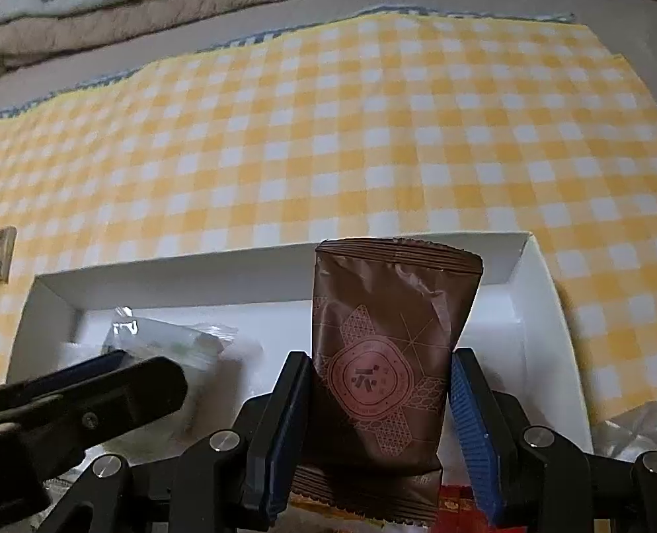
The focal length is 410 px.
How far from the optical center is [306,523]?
16.5cm

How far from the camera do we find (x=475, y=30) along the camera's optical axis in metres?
0.37

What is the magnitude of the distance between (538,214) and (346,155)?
0.15 meters

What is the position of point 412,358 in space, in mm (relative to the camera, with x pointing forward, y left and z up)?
(109, -23, -25)

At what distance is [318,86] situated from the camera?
13.95 inches

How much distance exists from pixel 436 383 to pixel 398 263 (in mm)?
36

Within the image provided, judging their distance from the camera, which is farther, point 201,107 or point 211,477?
point 201,107

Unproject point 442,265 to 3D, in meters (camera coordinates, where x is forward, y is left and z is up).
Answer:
(0.113, -0.032, 0.000)

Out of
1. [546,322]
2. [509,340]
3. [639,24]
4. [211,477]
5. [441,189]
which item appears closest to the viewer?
[211,477]

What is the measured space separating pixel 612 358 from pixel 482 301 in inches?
3.58

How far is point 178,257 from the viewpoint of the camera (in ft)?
0.75

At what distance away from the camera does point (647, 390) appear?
18.0cm

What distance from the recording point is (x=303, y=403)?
10.1cm

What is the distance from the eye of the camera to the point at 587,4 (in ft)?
1.40

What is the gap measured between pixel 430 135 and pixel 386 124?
0.125ft

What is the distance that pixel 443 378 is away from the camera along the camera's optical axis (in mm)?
107

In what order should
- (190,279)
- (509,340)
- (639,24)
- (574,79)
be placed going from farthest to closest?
(639,24) → (574,79) → (190,279) → (509,340)

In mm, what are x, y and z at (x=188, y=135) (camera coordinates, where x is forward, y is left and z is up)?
(356, 135, 122)

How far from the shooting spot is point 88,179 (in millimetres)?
361

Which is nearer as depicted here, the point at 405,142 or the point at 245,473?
the point at 245,473

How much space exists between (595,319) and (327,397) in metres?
0.19

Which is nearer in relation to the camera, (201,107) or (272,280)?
(272,280)

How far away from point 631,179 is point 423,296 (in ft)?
0.87
